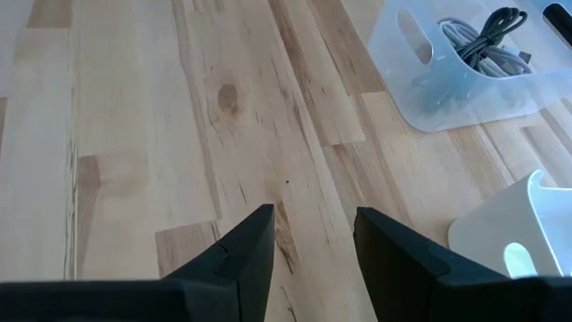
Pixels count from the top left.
- In this picture, how far from the camera is the point at (287, 289)? (in cm)
- 19.0 cm
- How far is the point at (321, 139) from me, looking through this camera? (in cm)
- 24.7 cm
- What depth would a depth sensor at the camera report for the point at (472, 32)? (in cm)
- 30.2 cm
- Depth to the point at (535, 99), please. (in cm)
- 27.5 cm
- Which of the point at (460, 32) and the point at (254, 238) is the camera farther from?
- The point at (460, 32)
- The point at (507, 100) is how far from the camera? (in cm)
- 25.2 cm
